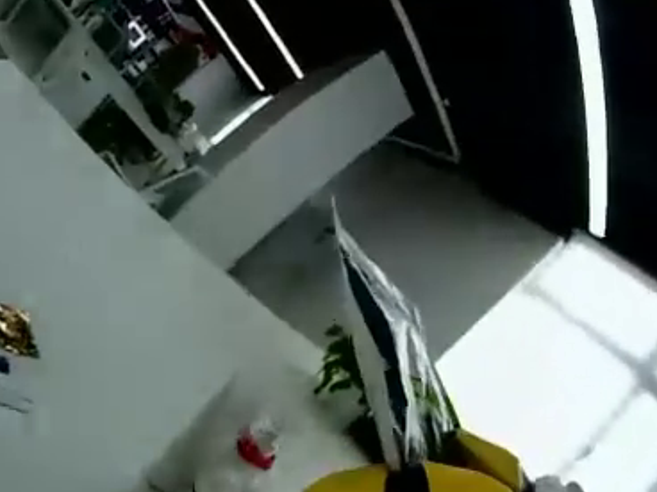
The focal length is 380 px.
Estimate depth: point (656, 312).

1.83 m

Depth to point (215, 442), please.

0.29 m

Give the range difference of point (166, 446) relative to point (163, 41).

-3.62 m

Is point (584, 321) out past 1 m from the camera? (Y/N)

Y

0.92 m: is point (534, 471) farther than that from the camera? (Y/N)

Y

